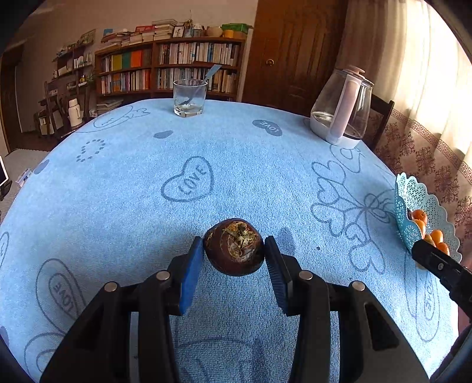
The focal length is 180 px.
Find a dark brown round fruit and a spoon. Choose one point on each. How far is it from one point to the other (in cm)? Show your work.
Dark brown round fruit: pixel (234, 247), depth: about 10.8 cm
Spoon: pixel (212, 72), depth: about 29.4 cm
Gap across the image: about 27.2 cm
Depth gap = 29.4 - 10.8 = 18.6 cm
Distance = sqrt(gap across the image^2 + depth gap^2) = sqrt(27.2^2 + 18.6^2) = 33.0 cm
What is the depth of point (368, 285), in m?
0.134
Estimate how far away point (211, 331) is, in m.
0.101
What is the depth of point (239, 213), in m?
0.186
